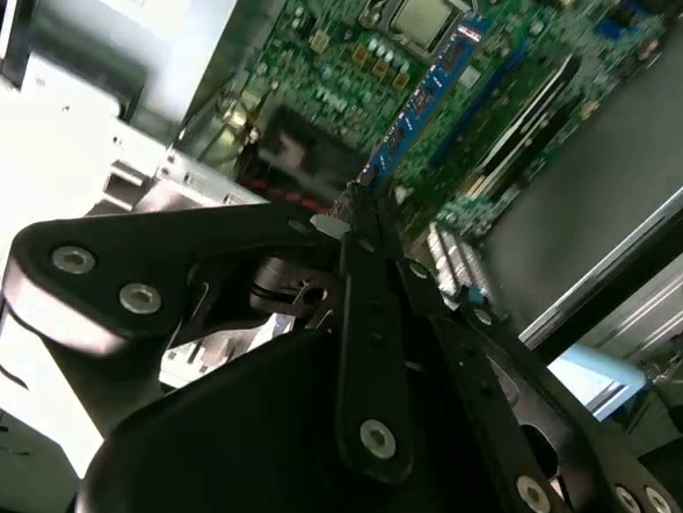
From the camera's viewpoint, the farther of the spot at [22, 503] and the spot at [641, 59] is the spot at [22, 503].
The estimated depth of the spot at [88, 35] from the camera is 8.1 in.
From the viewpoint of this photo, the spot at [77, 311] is 2.6 in away.
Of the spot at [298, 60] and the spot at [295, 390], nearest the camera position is the spot at [295, 390].
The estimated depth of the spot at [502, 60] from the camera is 13.4 in.
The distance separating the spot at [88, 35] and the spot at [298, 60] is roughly 6.6 in.
